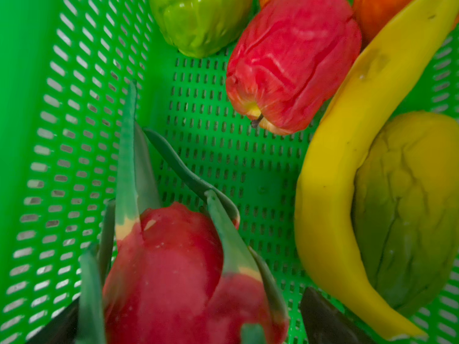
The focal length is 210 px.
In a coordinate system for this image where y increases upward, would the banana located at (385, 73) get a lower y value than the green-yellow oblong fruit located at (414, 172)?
no

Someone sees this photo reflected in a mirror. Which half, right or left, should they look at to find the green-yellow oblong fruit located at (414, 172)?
left

